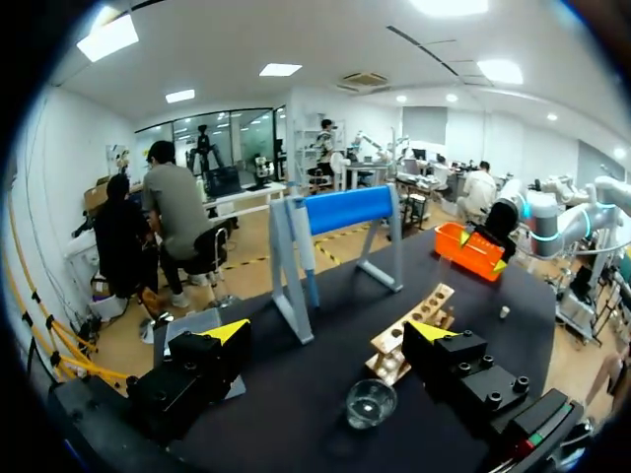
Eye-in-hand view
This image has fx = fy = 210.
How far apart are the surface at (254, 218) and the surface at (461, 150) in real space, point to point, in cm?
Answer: 518.6 cm
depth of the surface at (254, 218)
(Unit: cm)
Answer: 319.7 cm
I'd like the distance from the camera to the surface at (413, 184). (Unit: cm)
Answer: 195.6 cm
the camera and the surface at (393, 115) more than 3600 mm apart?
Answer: yes
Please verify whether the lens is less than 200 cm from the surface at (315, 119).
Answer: no
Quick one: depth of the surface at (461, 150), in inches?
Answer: 164.4 in
